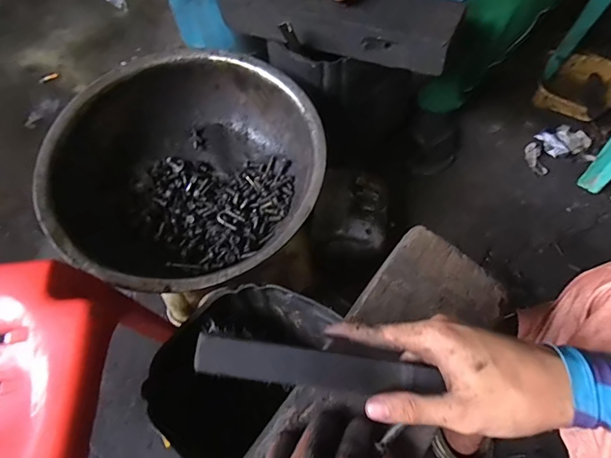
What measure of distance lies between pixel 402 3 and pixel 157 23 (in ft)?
3.128

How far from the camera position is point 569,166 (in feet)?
3.176

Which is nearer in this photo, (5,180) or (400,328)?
(400,328)

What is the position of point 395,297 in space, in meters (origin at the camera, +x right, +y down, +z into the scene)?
(0.088, 0.067, 0.405)

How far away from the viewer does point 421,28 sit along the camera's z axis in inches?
25.48

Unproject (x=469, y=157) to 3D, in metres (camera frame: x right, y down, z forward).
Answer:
(0.395, -0.173, 1.003)

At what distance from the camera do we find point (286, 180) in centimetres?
74.5

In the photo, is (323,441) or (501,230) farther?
(501,230)

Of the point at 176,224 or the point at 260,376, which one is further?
the point at 176,224

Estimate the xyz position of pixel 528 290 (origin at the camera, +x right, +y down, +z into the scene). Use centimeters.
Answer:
(45.6, 12.6, 84.8)

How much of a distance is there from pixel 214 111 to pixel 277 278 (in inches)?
13.75

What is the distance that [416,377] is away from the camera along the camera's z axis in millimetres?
307

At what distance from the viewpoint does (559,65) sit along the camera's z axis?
104.5cm

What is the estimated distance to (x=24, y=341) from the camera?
453 mm

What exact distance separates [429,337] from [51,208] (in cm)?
57.8

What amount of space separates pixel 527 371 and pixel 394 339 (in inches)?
3.44

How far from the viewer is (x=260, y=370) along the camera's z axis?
0.306 meters

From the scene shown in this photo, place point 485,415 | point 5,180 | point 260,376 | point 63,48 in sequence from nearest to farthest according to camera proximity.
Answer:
point 485,415 → point 260,376 → point 5,180 → point 63,48

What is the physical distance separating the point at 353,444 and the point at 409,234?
20.9cm

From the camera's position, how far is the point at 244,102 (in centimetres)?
79.1

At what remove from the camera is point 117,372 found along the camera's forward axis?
30.98 inches

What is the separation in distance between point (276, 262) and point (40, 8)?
4.352 feet

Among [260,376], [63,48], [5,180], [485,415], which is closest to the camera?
[485,415]
